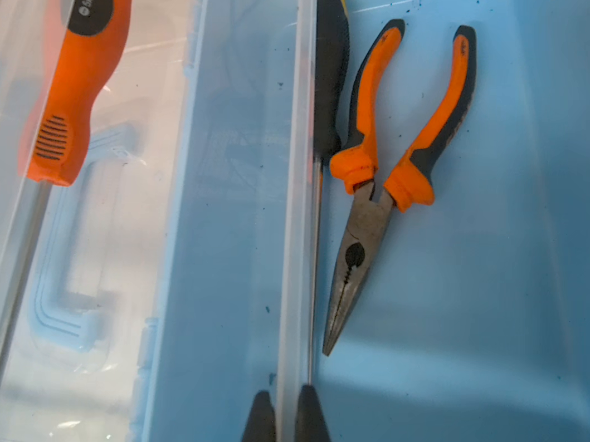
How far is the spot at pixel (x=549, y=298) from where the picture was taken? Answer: 16.9 centimeters from the camera.
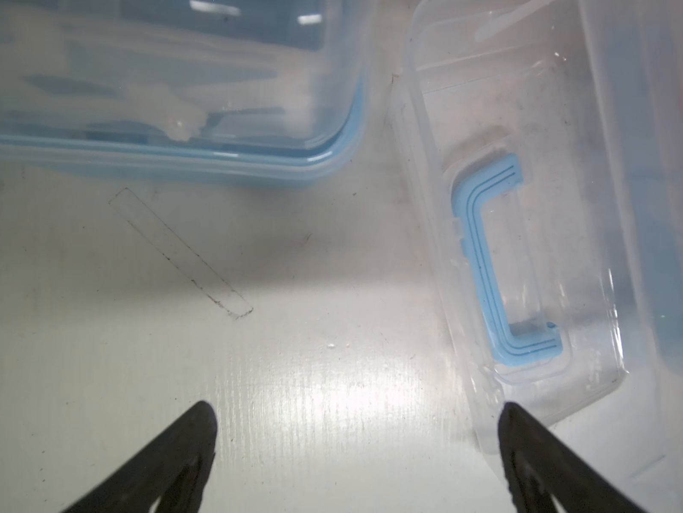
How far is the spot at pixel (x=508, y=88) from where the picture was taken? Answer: 19.3 centimeters from the camera.
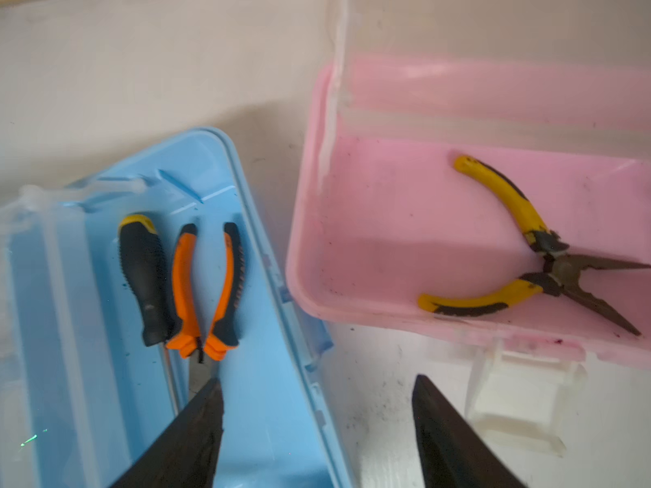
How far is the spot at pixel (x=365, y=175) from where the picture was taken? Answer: 24.0 centimeters from the camera.
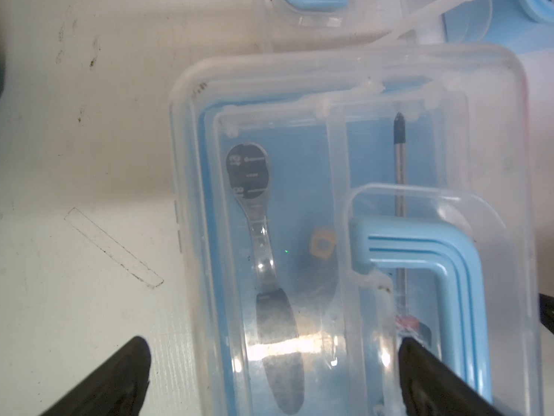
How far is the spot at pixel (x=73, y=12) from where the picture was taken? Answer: 19.9 centimeters from the camera.
